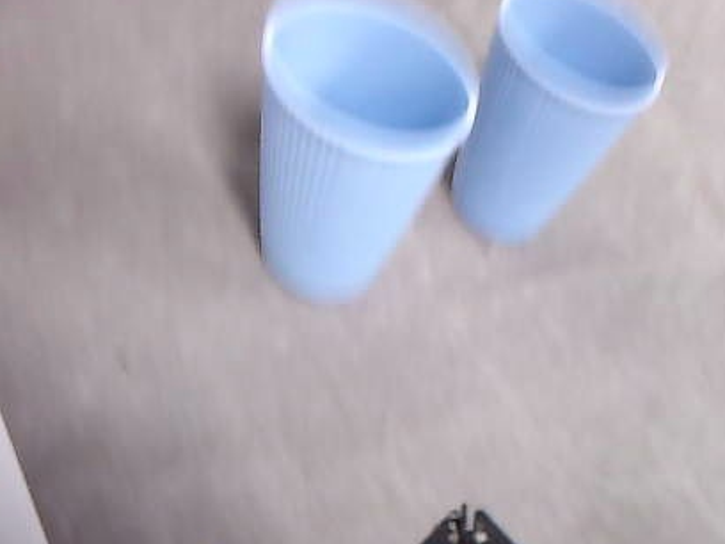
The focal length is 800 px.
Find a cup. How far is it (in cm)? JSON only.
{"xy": [368, 77], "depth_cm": 34.2}
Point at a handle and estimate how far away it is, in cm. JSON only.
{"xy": [13, 539], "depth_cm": 27.4}
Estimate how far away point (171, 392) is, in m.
0.323
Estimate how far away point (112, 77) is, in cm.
39.8
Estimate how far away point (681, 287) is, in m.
0.462
